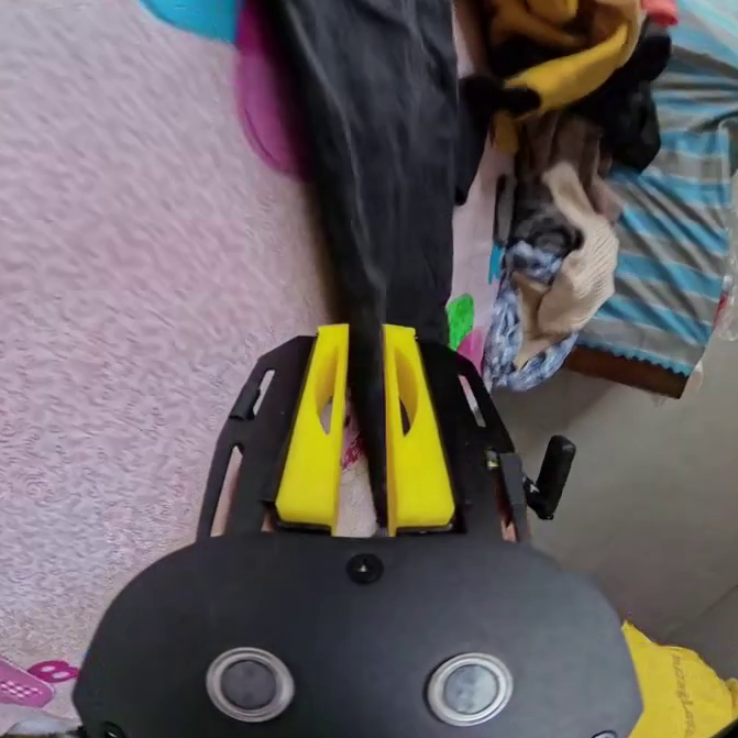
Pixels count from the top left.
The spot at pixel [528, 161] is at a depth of 0.419 m.
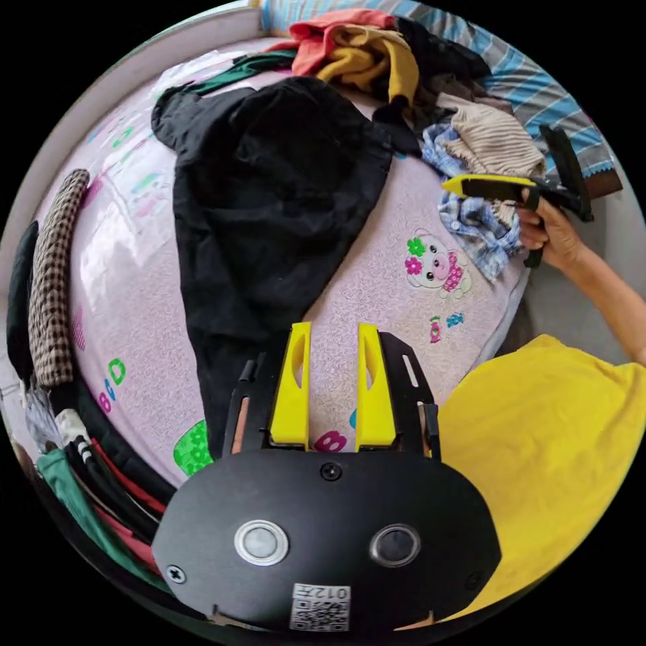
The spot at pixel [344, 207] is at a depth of 0.232 m.
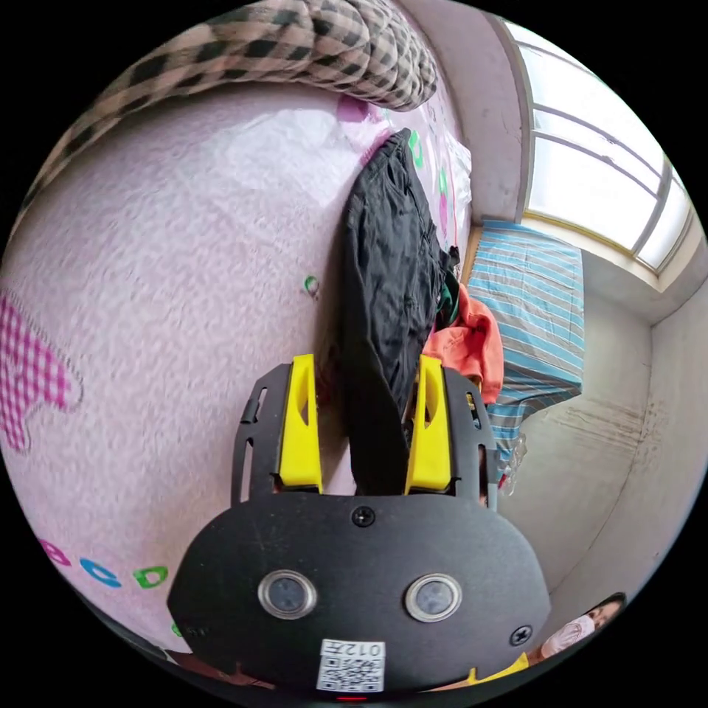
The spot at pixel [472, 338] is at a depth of 0.658 m.
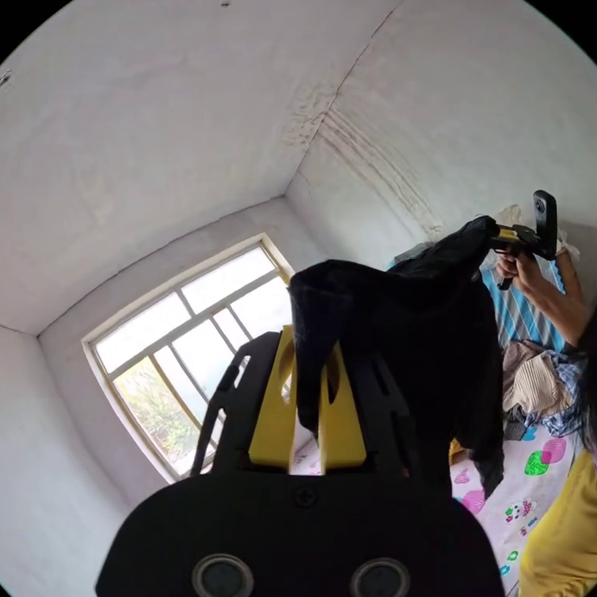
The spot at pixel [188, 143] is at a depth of 1.423 m.
